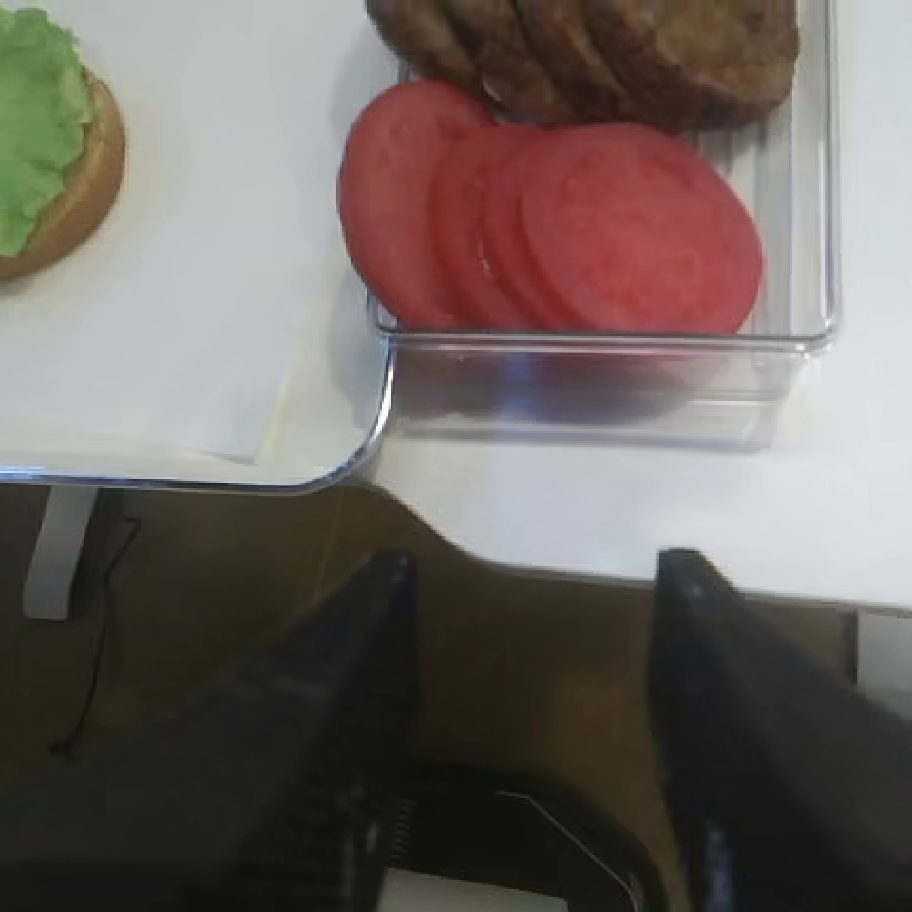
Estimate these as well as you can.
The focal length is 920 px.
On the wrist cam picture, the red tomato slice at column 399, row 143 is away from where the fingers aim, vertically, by 4.5 cm up.
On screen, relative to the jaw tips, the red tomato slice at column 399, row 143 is higher.
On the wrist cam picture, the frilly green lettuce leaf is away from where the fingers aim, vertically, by 4.9 cm up.
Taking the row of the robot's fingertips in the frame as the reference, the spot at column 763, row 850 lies below it.
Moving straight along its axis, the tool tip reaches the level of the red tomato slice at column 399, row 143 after 18.1 cm.
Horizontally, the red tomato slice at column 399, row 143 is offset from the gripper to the left.
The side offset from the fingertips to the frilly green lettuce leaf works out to 19.0 cm left.
